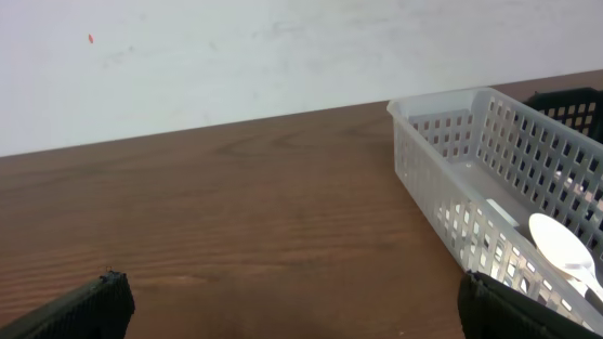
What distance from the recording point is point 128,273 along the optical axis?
329 mm

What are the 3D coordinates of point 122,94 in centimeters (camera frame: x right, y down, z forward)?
(-28.3, -11.8, 54.4)

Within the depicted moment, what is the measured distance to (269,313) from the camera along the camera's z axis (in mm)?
283

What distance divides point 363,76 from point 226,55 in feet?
0.752

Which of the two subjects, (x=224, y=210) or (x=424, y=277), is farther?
(x=224, y=210)

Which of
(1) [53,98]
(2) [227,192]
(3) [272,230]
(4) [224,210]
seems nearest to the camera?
(3) [272,230]

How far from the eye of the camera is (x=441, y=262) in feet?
1.035

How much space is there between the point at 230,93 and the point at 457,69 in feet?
1.312

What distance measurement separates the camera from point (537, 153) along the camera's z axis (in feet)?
1.132

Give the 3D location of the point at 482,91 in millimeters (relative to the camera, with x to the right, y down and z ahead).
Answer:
(203, -88, 398)

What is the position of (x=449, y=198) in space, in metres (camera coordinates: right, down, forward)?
(0.126, 0.025, 0.303)

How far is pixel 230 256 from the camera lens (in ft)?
1.118

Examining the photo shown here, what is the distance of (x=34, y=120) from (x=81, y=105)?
0.082 metres

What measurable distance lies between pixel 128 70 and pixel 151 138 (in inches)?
4.50

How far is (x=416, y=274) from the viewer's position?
30.7cm

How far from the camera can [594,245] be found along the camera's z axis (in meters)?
0.303

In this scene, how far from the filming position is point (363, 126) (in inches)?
21.99

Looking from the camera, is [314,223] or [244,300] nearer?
[244,300]

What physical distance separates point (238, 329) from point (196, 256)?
3.86 inches

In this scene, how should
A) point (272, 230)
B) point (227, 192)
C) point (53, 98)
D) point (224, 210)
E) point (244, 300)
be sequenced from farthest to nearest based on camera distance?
1. point (53, 98)
2. point (227, 192)
3. point (224, 210)
4. point (272, 230)
5. point (244, 300)

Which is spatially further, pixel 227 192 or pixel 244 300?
pixel 227 192

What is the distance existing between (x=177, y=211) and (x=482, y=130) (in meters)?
0.370

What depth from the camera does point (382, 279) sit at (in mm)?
305
